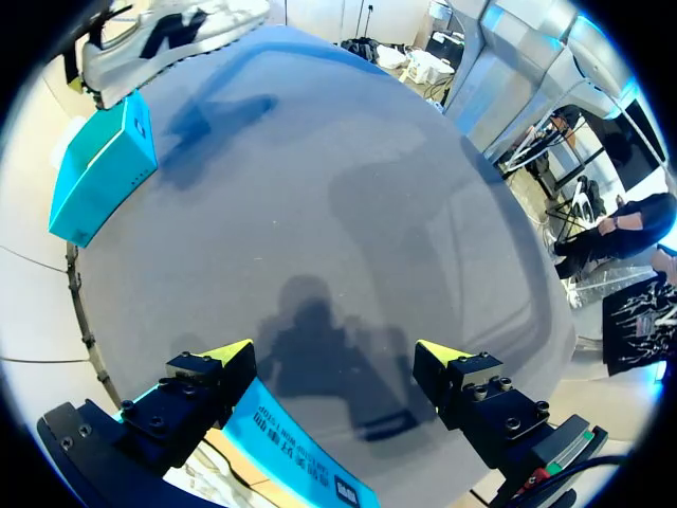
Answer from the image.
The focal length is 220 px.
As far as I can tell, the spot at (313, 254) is 32.3 cm from the camera.
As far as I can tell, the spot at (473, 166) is 39.8 cm from the camera.
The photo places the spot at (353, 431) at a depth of 26.3 cm.
